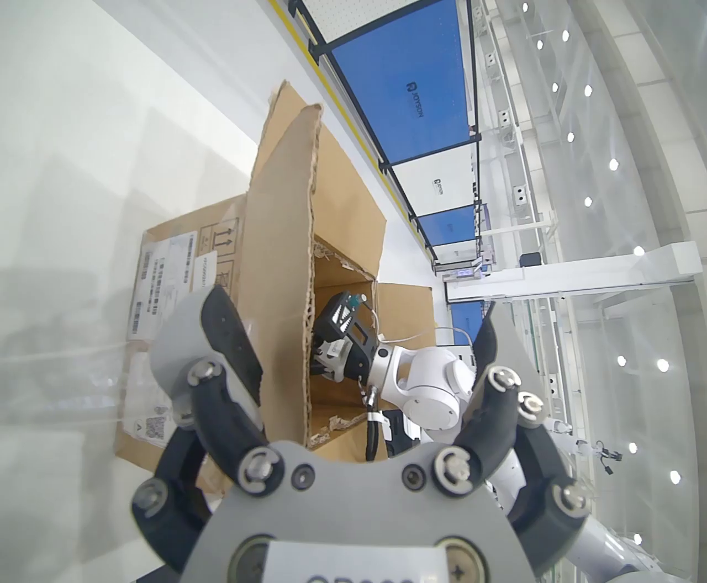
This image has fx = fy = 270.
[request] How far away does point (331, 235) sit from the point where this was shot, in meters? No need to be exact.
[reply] 0.33
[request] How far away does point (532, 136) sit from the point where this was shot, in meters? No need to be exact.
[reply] 6.22
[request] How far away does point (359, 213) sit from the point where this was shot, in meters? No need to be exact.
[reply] 0.40
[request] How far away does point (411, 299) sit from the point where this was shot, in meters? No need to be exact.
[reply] 0.50
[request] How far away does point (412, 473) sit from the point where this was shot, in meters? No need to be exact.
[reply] 0.06
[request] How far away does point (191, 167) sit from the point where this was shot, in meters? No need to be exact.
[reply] 0.34
